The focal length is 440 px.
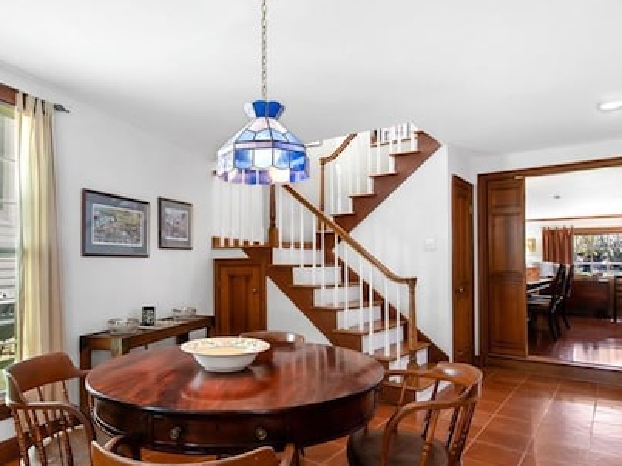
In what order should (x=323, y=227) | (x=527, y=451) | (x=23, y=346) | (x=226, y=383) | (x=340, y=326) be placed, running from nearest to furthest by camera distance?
(x=226, y=383) < (x=23, y=346) < (x=527, y=451) < (x=340, y=326) < (x=323, y=227)

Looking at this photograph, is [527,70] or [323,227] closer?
[527,70]

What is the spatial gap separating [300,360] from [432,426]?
0.64 m

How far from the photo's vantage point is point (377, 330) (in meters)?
4.34

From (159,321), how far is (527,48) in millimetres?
3268

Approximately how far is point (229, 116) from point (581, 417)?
3.76 meters

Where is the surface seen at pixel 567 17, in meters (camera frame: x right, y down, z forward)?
(1.25, -1.06, 2.44)

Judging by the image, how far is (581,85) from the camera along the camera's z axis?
3.38 m

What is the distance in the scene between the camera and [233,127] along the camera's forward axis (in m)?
3.93

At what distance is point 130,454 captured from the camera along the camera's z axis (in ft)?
4.87

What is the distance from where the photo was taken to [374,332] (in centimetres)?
425

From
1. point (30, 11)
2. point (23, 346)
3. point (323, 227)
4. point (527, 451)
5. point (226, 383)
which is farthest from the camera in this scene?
point (323, 227)

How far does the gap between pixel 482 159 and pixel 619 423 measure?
2991mm

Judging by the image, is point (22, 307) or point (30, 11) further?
point (22, 307)

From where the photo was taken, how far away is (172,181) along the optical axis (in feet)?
13.7

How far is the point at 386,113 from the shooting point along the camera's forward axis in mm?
3767

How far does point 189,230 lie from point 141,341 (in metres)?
1.53

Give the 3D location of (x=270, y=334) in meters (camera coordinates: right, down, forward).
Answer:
(-0.27, 0.66, 2.80)

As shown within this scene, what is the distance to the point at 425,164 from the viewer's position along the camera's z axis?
194 inches

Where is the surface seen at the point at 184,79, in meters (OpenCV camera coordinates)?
(-0.85, -1.01, 2.86)

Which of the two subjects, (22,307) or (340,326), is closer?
(22,307)

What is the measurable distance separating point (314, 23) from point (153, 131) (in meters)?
2.18

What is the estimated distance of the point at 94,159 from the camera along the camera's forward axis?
3.27 meters
